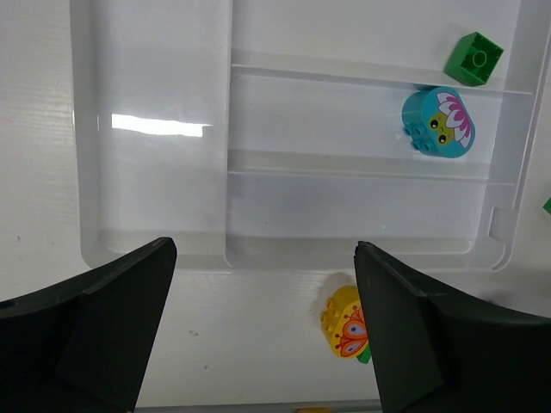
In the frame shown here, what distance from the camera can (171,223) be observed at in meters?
0.30

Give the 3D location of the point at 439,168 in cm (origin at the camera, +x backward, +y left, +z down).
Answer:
(-32.7, -15.9, -4.0)

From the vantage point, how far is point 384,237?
0.33m

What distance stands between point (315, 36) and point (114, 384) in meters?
0.28

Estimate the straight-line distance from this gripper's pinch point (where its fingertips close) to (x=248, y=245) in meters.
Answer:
0.17

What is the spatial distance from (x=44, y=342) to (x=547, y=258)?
470mm

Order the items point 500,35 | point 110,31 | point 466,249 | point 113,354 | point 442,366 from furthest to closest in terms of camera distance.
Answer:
point 466,249
point 500,35
point 110,31
point 113,354
point 442,366

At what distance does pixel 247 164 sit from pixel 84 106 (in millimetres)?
133

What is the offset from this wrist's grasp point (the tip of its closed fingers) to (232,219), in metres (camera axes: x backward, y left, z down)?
(-0.158, 0.033, -0.007)

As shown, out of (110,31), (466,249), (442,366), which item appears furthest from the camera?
(466,249)

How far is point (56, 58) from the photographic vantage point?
260 millimetres

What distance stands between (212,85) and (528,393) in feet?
0.92

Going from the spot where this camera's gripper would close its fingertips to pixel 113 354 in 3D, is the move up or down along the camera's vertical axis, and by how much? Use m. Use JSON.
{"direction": "down", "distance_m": 0.025}

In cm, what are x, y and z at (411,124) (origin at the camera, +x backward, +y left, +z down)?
(-29.7, -12.0, -7.5)

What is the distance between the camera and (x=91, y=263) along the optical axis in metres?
0.26

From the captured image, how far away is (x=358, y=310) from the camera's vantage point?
0.32 meters

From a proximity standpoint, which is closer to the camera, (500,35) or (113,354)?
(113,354)

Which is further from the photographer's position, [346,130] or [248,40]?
[346,130]

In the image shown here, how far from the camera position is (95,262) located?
269 millimetres

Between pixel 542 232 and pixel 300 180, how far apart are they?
0.28 meters

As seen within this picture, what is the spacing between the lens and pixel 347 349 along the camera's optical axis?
0.32 m

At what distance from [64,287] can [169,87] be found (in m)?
0.23

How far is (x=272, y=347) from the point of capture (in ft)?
1.13

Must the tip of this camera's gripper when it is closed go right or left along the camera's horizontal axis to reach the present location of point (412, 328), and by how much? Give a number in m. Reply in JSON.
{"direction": "right", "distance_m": 0.041}

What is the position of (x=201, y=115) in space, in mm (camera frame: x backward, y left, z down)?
(-284, 63, -79)

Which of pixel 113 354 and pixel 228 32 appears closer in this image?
pixel 113 354

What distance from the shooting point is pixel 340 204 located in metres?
0.32
